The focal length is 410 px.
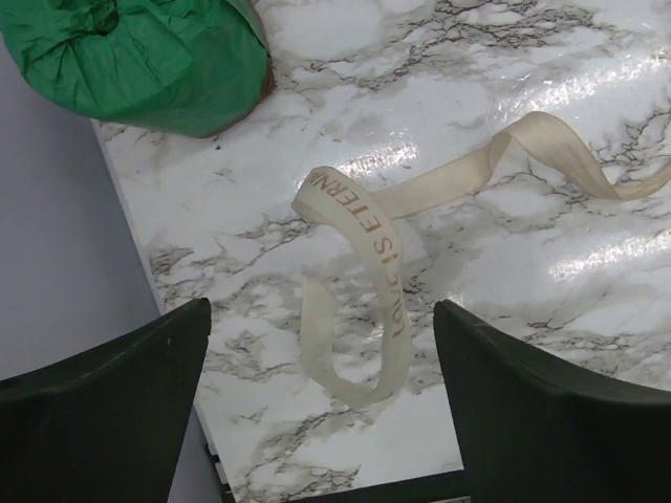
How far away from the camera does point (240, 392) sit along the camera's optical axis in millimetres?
340

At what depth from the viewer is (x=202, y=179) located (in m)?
0.317

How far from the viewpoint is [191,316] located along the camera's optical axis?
131 mm

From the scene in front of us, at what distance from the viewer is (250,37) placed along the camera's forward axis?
0.244 m

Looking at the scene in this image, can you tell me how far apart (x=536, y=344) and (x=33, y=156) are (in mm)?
388

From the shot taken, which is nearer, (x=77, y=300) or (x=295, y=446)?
(x=77, y=300)

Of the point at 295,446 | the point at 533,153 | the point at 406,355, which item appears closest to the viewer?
the point at 533,153

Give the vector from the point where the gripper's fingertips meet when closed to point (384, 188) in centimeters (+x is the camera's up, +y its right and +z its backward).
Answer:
(6.8, 4.0, -14.9)

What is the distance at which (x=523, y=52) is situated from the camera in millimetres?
272

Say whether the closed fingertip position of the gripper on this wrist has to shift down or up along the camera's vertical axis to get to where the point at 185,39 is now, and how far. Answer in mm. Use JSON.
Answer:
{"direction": "up", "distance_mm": 122}

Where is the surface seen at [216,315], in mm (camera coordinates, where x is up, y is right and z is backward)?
(-48, -99, -333)

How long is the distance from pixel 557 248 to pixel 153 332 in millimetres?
273

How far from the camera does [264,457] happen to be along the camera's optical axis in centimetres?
34.7

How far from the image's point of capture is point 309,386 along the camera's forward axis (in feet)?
1.085

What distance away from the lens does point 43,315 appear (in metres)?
0.262

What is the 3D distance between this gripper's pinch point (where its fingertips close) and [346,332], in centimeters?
17.5

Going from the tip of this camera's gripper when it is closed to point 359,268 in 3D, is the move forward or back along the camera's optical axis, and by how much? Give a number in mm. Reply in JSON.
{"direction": "forward", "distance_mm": 161}

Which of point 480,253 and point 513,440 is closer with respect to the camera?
point 513,440

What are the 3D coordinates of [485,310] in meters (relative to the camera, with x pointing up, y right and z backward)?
(-0.040, 0.109, -0.302)

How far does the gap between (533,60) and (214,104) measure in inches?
8.28

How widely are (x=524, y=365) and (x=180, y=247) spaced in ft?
0.968

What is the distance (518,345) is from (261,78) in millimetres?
242

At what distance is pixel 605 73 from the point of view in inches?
10.52

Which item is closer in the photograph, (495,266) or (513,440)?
(513,440)

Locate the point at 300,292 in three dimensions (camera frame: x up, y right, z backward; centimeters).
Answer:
(-2.8, -2.9, -31.9)

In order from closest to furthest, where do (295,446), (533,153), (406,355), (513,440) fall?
1. (513,440)
2. (533,153)
3. (406,355)
4. (295,446)

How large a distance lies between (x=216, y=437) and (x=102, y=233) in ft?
0.646
